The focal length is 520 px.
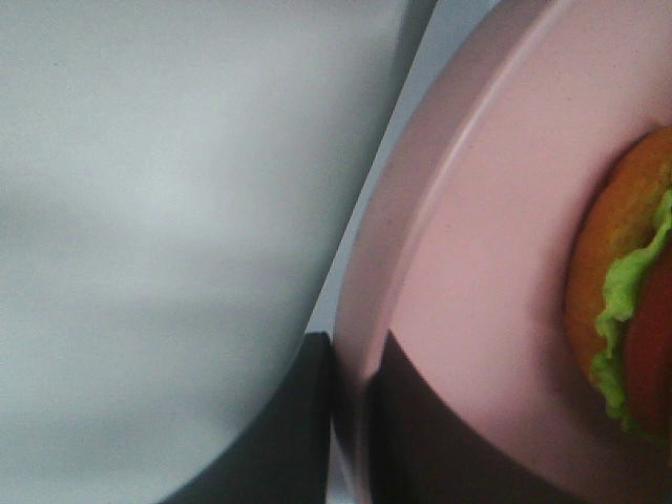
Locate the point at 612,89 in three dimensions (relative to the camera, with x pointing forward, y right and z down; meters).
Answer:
(0.132, 0.069, -0.036)

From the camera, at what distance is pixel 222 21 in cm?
18.1

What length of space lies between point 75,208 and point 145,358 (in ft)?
0.20

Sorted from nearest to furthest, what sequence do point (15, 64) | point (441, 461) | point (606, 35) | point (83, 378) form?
1. point (441, 461)
2. point (606, 35)
3. point (15, 64)
4. point (83, 378)

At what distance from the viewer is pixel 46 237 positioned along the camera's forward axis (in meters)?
0.17

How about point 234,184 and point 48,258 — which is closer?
point 48,258

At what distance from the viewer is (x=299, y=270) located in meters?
0.23

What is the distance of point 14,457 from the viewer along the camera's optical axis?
0.18 meters

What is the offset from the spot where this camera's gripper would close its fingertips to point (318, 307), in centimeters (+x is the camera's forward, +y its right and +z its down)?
(9.4, -0.7, -0.1)

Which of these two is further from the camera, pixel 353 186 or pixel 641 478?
pixel 353 186

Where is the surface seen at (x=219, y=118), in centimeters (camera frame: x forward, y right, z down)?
(18.9, -4.2, -4.1)

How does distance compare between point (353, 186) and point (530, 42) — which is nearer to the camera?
point (530, 42)

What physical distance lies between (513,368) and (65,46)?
0.16 meters

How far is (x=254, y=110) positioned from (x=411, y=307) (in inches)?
4.27

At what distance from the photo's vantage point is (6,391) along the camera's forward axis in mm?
169

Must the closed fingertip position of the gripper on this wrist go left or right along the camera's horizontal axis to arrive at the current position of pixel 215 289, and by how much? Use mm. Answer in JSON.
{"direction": "left", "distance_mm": 47}

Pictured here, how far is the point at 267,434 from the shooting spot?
0.256ft

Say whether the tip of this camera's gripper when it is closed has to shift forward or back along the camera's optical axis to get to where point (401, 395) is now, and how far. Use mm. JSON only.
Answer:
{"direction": "back", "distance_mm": 33}

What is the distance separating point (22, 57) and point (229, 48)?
0.210ft

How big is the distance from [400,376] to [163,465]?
15.9 centimetres

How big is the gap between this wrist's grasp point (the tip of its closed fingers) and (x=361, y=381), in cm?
2.9

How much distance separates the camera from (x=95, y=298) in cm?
17.9

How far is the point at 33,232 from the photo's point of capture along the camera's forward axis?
0.534 ft

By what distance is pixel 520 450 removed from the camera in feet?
0.50

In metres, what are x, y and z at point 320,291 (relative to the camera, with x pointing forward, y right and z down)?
(0.237, -0.007, 0.026)

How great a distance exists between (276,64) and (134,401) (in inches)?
5.38

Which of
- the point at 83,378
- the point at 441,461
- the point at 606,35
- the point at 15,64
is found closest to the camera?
the point at 441,461
